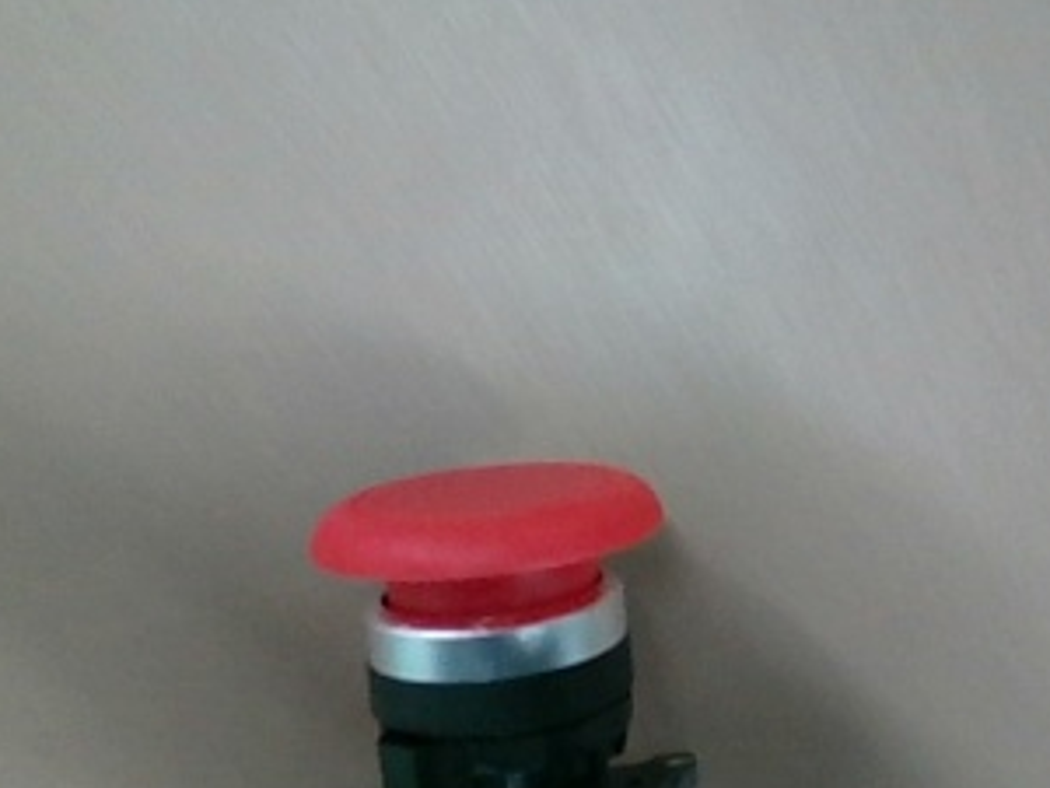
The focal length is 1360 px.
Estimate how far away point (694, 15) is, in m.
0.176
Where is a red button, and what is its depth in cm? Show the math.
Pixel: (491, 541)
Endpoints: (313, 544), (635, 544)
Size in the image = 635 − 313 = 322 px
Actual size ≈ 3.6 cm
Depth = focal length × actual size ÷ size in the image = 1360 × 3.6 ÷ 322 = 15.2 cm
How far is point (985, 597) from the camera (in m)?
0.179
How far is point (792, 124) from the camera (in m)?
0.177
